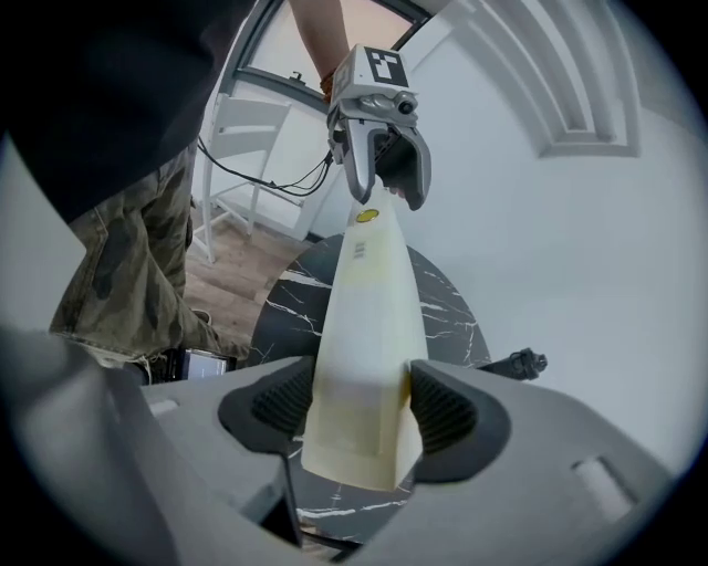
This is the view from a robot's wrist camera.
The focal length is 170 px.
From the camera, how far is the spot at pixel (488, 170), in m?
Approx. 0.793 m
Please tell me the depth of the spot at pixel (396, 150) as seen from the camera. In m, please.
Approx. 0.186 m
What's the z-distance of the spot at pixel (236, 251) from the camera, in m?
Approx. 0.978 m
